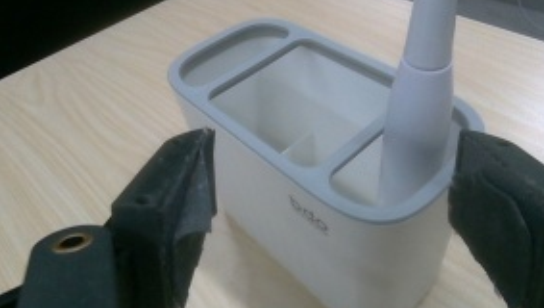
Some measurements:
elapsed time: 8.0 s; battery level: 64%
Can you tell me which is farther away, point 337,31 or point 512,56?
Answer: point 337,31
What's the straight distance from point 8,122 over to the grey-white tapered handle at 427,62? Report lengths in inches.
Answer: 15.4
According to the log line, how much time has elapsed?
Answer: The elapsed time is 8.0 s.
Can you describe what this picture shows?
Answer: A white holder with a grey divided rim stands on a light wood-grain surface with a pale tapered object in one of its compartments, and black gripper fingers are on either side.
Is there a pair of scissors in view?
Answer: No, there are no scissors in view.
is point 352,4 closer than 40 inches to the camera
Reply YES or NO.
Answer: YES
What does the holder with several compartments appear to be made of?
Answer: It appears to be made of plastic.
Camera-wise, point 368,299 or the grey-white tapered handle at 427,62, which is closer?
Answer: grey-white tapered handle at 427,62
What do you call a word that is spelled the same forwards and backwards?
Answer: A palindrome
